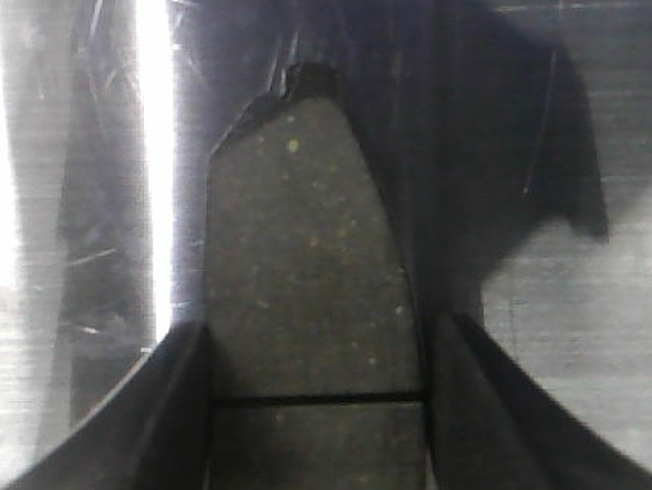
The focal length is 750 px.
Operator: For this image, determine the depth of point [26, 123].
A) 0.07 m
B) 0.13 m
Robot: B)
Operator: Camera-to-point [204, 342] range?
A) 0.11 m
B) 0.07 m
Robot: A)
Operator: How much further from the lens than point [557, 63] is point [48, 405]?
A) 0.01 m
B) 0.02 m
Robot: B)
Operator: Distance of point [541, 326] from the lens?
A) 0.13 m
B) 0.07 m
C) 0.03 m
D) 0.02 m
Robot: A)
